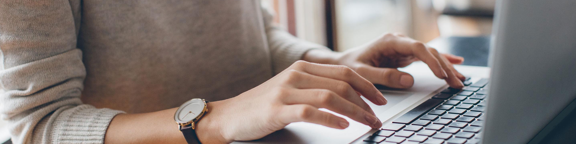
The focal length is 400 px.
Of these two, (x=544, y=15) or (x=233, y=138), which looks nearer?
(x=544, y=15)

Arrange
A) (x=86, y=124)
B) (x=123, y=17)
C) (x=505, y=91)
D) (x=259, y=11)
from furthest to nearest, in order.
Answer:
(x=259, y=11) > (x=123, y=17) > (x=86, y=124) > (x=505, y=91)

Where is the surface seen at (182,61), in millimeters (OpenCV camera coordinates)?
(-198, -20, 744)

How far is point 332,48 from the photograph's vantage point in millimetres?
2286

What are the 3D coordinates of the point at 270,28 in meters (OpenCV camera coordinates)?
(-0.04, -0.11, 0.97)

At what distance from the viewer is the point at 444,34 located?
10.2 feet

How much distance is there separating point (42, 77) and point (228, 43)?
1.21 feet

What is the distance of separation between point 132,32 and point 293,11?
54.3 inches

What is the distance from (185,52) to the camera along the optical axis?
75 centimetres

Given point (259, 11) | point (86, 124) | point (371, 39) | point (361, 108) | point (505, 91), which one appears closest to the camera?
point (505, 91)

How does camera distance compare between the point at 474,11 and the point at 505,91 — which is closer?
the point at 505,91

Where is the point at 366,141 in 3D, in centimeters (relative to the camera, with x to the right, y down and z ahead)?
(8, 7, 41)

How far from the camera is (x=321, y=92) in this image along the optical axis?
1.38 feet

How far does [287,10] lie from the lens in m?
1.98

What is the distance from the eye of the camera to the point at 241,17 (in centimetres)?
82

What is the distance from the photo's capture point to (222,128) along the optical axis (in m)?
0.45

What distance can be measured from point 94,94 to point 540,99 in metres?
0.64

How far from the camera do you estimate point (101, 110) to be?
54 centimetres

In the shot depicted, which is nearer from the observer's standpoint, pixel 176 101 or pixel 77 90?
pixel 77 90

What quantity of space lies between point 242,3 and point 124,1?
243mm

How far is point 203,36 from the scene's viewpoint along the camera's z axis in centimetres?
77

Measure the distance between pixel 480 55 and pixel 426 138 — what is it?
60 cm

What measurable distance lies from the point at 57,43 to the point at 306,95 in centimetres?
35
